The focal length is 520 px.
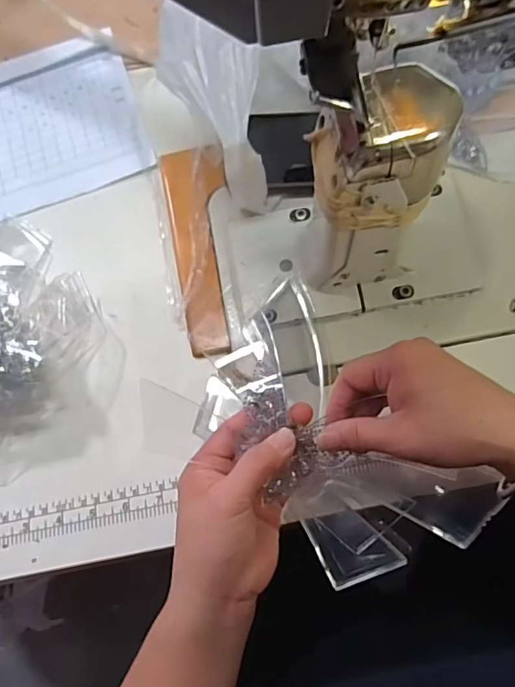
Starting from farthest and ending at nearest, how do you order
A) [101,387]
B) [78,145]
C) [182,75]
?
[78,145]
[101,387]
[182,75]

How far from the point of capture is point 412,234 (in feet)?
1.43

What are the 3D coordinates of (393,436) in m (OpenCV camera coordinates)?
(0.078, 0.053, 0.285)

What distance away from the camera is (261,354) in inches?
16.27

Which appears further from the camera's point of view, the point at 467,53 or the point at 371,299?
the point at 467,53

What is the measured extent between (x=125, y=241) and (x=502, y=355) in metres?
0.38

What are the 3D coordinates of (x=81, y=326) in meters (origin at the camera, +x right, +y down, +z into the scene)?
(-0.148, -0.012, 0.467)

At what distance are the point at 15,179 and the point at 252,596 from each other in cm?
45.9

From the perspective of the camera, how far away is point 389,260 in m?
0.40

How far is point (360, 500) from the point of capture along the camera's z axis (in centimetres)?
37.1

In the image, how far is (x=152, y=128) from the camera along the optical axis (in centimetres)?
54.5

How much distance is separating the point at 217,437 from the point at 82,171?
1.108 ft

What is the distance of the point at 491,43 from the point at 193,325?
15.62 inches

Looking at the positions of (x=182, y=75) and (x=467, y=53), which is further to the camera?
(x=467, y=53)

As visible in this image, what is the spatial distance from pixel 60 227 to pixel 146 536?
0.30 meters

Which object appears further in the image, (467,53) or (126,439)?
(467,53)

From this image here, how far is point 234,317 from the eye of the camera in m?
0.44

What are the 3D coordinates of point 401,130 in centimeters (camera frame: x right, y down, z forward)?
(7.5, -10.7, 26.8)

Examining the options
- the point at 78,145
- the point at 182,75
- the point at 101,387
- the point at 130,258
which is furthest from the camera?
the point at 78,145

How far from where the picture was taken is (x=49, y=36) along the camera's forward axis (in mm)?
650

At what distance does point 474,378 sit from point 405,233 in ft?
0.63

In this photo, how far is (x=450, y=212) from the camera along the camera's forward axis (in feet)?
1.44

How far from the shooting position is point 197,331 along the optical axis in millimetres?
441
